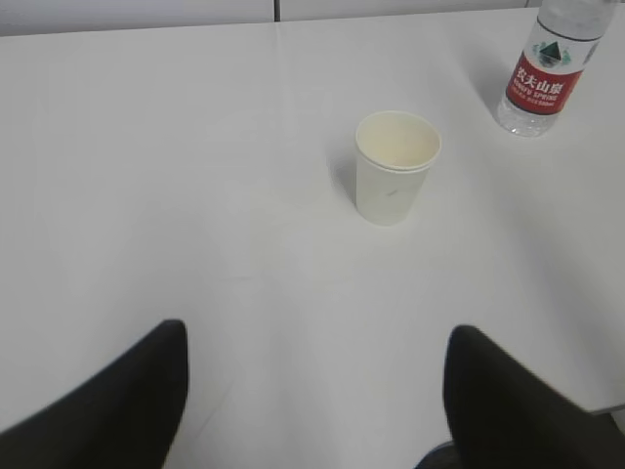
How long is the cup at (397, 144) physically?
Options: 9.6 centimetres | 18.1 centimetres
9.6 centimetres
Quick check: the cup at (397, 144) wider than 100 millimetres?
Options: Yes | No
No
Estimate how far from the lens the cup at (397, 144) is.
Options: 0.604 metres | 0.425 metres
0.425 metres
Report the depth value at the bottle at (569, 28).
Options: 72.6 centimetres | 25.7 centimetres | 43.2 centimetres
43.2 centimetres
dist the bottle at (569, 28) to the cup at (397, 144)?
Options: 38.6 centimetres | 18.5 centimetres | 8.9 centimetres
18.5 centimetres
